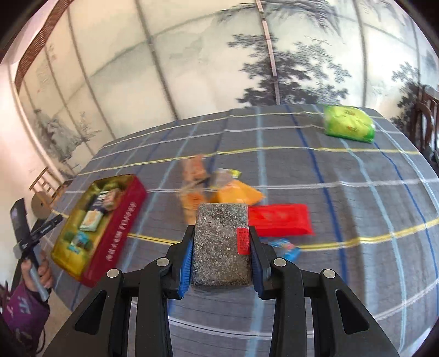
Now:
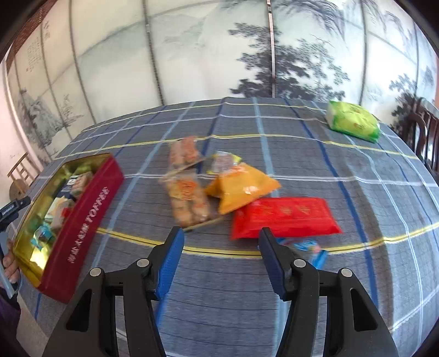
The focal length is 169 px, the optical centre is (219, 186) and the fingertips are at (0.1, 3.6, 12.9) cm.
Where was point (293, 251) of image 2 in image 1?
[274, 250]
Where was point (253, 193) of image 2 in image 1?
[242, 203]
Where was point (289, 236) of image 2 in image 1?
[267, 235]
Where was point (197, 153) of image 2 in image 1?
[204, 170]
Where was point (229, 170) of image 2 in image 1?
[224, 187]
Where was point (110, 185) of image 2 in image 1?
[136, 199]
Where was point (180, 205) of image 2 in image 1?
[190, 214]
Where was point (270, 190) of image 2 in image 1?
[256, 200]
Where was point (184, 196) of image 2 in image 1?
[193, 207]
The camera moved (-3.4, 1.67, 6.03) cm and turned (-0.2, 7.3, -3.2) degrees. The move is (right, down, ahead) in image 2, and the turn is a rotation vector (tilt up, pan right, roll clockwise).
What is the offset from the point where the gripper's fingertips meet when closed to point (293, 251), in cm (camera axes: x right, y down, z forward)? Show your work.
Same point in image 1: (274, 250)
Lens distortion: too large to triangulate
Depth by eye ≈ 12.6 cm
Right of the camera ≈ 6.3 cm
Down from the camera ≈ 5.5 cm
Offset = (right, down, depth) - fingertips = (6.3, 5.5, 12.6) - (0.1, 3.6, 12.9) = (6.2, 1.9, -0.3) cm
Between the fingers? no
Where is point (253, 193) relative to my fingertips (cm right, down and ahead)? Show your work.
Same point in image 1: (242, 203)
Lens distortion: small
Without the rotation = (242, 203) rotated by (0.2, -7.3, 3.2) degrees = (219, 203)
Shift in x = 219 - 253 = -34 px
Pixels from centre = 219 - 219 = 0 px
Depth = (focal length × move right - pixels from centre × move ahead) / shift = (169 × (-3.4) - 0 × 6.03) / (-34) = (-574.6 - 0) / (-34) = -574.6 / (-34) = 16.9 cm
Right of the camera = (x - centre x) × depth / focal length = (253 - 219) × 16.9 / 169 = 3.4 cm
Down from the camera = (y - centre y) × depth / focal length = (193 - 186) × 16.9 / 169 = 0.7 cm
Offset = (right, down, depth) - fingertips = (3.4, 0.7, 16.9) - (0.1, 3.6, 12.9) = (3.3, -2.9, 4.0) cm
Between the fingers? no
